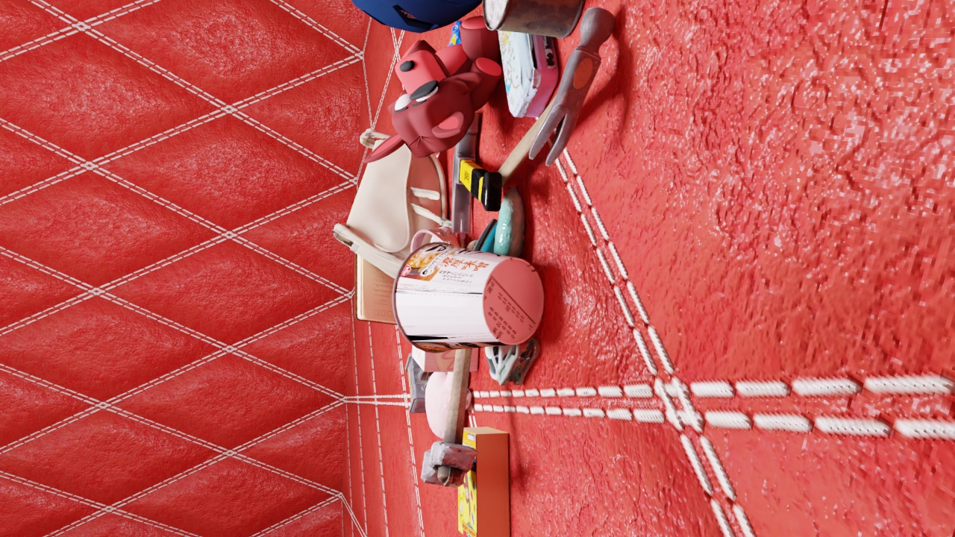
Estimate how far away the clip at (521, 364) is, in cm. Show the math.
Opposite edges: (540, 345), (501, 385)
Actual size across the view: about 6.0 cm
Apparent size = sqrt((540 - 501)^2 + (385 - 345)^2) = 56 px
Focal length: about 680 px
Distance = focal length * actual size / apparent size = 680 * 6.0 / 56 = 72.9 cm
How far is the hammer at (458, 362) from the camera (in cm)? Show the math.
Opposite edges: (424, 231), (449, 482)
Actual size across the view: about 30.5 cm
Apparent size = sqrt((449 - 424)^2 + (482 - 231)^2) = 252 px
Distance = focal length * actual size / apparent size = 680 * 30.5 / 252 = 82.3 cm
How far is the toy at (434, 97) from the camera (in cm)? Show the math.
Opposite edges: (476, 16), (378, 160)
Actual size across the view: about 21.4 cm
Apparent size = sqrt((476 - 378)^2 + (160 - 16)^2) = 174 px
Distance = focal length * actual size / apparent size = 680 * 21.4 / 174 = 83.6 cm
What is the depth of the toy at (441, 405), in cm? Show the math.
Opposite edges: (441, 372), (441, 440)
Actual size across the view: about 10.0 cm
Apparent size = 440 - 372 = 68 px
Distance = focal length * actual size / apparent size = 680 * 10.0 / 68 = 100.0 cm
